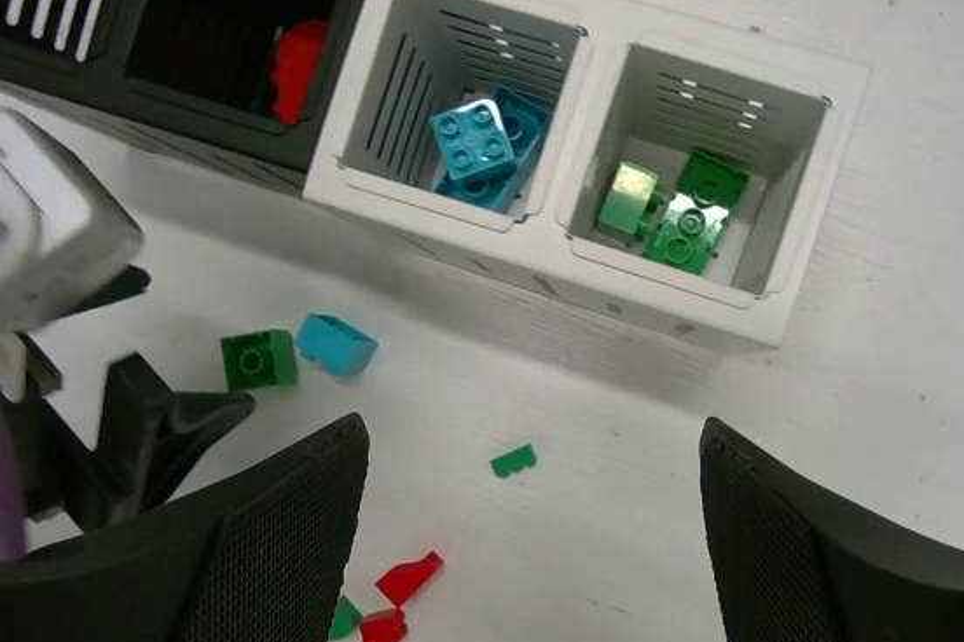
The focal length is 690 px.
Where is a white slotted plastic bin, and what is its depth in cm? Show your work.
Location: (650, 84)
Opposite edges: (343, 70), (822, 217)
Size in pixels = √((822 − 343)² + (217 − 70)²) = 501 px
Real size ≈ 18.6 cm
Distance = focal length × real size ÷ size in pixels = 690 × 18.6 ÷ 501 = 25.6 cm
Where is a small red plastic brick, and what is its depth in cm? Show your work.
Location: (406, 578)
Opposite edges: (388, 596), (432, 551)
Size in pixels = √((432 − 388)² + (596 − 551)²) = 63 px
Real size ≈ 3.3 cm
Distance = focal length × real size ÷ size in pixels = 690 × 3.3 ÷ 63 = 36.1 cm
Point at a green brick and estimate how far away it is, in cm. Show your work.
Location: (257, 360)
Opposite edges: (255, 332), (263, 387)
Size in pixels = √((263 − 255)² + (387 − 332)²) = 56 px
Real size ≈ 3.1 cm
Distance = focal length × real size ÷ size in pixels = 690 × 3.1 ÷ 56 = 38.2 cm
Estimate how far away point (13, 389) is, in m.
0.203
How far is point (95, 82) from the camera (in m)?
0.270
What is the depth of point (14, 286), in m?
0.177
